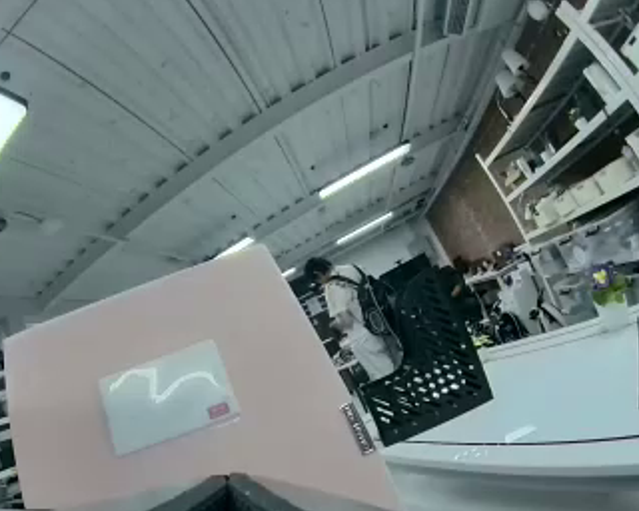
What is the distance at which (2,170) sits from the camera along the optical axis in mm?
1402

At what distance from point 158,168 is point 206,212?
1.102 m

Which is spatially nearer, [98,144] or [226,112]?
[98,144]

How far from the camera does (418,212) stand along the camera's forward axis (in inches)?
243.12

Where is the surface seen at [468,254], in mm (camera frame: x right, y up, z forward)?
(2895, 97, 6016)

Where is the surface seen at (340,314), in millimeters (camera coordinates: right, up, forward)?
(155, -407, 2143)

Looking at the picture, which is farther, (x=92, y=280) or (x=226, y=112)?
(x=92, y=280)

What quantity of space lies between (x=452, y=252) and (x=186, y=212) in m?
4.902

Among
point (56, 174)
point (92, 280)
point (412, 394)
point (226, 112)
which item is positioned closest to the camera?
point (412, 394)

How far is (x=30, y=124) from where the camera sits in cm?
135.7

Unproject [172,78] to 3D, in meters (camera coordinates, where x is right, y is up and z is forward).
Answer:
(-0.903, 1.258, 1.836)

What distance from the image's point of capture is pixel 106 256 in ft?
8.913

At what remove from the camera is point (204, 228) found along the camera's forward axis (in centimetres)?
385.9

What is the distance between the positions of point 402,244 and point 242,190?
11.274 feet

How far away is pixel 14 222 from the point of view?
1.780 meters

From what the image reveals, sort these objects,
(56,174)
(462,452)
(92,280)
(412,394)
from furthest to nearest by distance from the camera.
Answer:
(92,280) > (56,174) > (412,394) > (462,452)

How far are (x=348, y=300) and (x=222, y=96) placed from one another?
1.814m

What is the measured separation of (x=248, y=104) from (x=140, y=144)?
3.091ft

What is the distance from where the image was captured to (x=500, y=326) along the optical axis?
10.357ft

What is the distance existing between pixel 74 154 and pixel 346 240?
4.609 m

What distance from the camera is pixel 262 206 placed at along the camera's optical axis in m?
4.214

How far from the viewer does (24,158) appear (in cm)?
148.5

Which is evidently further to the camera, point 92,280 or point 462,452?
point 92,280
